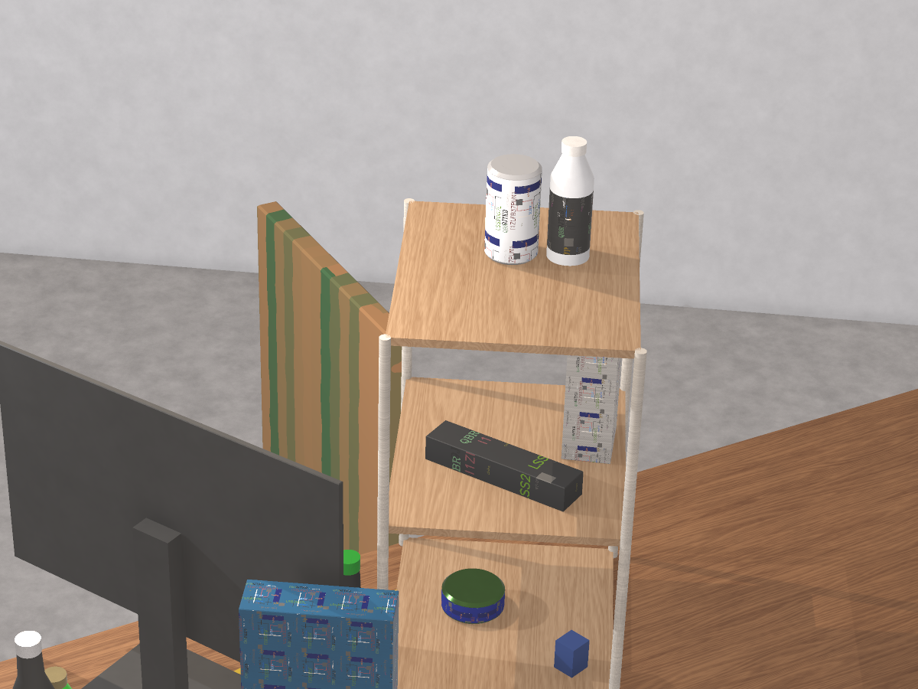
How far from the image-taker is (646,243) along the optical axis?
216.89 inches

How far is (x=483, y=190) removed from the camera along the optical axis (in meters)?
5.485

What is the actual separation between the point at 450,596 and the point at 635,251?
1.786ft

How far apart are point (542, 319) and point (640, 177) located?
2.876 meters

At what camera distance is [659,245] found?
550.7 centimetres

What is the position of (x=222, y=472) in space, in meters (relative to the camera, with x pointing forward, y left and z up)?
(2.562, 0.274, -0.149)

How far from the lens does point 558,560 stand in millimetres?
3076

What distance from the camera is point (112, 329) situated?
17.777 ft

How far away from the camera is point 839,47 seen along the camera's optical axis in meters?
5.187

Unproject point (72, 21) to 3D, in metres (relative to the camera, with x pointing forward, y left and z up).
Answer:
(5.381, 0.941, 0.787)

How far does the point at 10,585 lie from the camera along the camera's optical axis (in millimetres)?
4528

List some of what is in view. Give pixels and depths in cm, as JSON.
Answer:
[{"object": "can", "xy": [473, 595], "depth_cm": 294.3}]

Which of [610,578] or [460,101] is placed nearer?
[610,578]

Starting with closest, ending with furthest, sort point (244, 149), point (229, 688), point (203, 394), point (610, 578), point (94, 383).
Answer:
1. point (94, 383)
2. point (229, 688)
3. point (610, 578)
4. point (203, 394)
5. point (244, 149)

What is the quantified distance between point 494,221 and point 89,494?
60.1 cm

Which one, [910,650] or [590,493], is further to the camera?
[910,650]

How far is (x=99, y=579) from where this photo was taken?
278.4cm

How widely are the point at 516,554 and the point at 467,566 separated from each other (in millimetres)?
75
